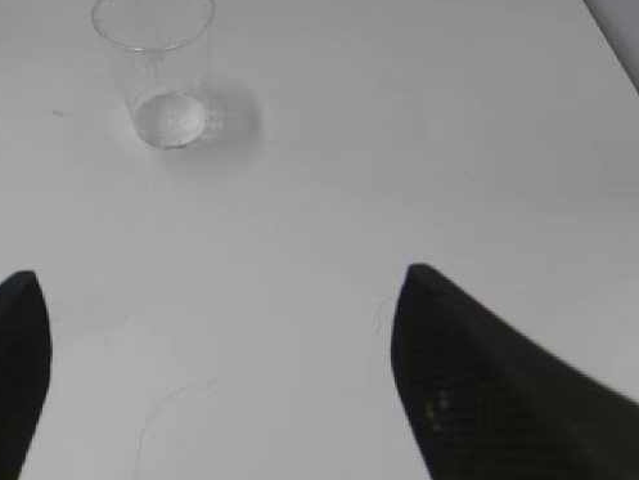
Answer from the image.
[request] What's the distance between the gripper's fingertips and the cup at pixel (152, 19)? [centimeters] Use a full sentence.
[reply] The cup at pixel (152, 19) sits 32.2 centimeters from the gripper's fingertips.
